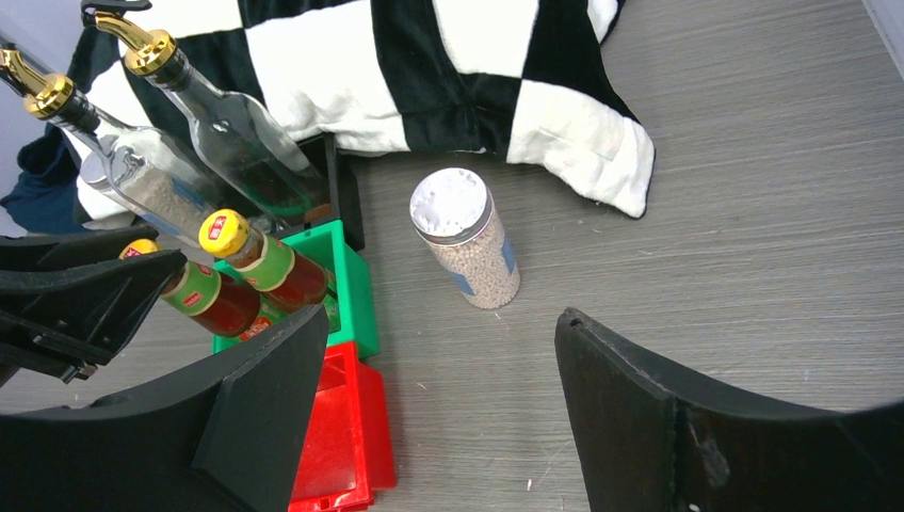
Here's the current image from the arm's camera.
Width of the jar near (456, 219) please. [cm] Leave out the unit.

5.4

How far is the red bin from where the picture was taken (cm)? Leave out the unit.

33.2

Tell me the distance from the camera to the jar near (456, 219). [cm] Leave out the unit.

31.2

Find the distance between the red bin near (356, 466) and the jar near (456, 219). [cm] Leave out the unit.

19.2

